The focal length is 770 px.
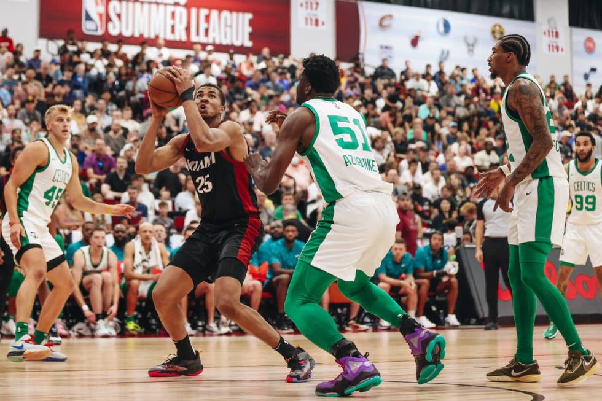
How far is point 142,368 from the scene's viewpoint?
5.85 metres

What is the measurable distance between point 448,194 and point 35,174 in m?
10.1

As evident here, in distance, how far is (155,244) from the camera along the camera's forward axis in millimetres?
10922

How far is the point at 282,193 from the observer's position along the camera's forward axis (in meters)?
14.0

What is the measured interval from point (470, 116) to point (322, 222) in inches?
728

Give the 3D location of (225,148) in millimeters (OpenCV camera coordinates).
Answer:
(-512, -351, 5258)

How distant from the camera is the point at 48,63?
17625mm

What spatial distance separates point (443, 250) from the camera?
12.3m

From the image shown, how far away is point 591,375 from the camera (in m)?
4.57

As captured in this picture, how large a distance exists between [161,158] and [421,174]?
12.4 metres

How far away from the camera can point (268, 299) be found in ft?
37.5

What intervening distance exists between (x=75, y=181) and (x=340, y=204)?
3.59 meters

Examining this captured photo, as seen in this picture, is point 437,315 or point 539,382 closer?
point 539,382

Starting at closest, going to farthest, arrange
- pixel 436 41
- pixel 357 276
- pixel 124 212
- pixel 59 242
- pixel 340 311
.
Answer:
pixel 357 276, pixel 124 212, pixel 59 242, pixel 340 311, pixel 436 41

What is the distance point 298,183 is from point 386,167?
200cm

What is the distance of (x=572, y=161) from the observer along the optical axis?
8680 mm

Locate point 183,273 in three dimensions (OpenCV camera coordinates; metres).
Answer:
(-0.78, 0.49, 5.15)

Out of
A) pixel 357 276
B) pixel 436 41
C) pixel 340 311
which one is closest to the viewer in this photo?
pixel 357 276

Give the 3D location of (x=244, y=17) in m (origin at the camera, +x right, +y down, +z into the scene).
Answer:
(-1.80, -5.81, 24.53)

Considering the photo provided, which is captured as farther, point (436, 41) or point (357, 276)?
point (436, 41)

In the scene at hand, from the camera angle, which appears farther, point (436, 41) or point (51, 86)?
point (436, 41)

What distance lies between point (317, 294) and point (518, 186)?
1523mm

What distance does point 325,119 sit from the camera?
14.0 ft
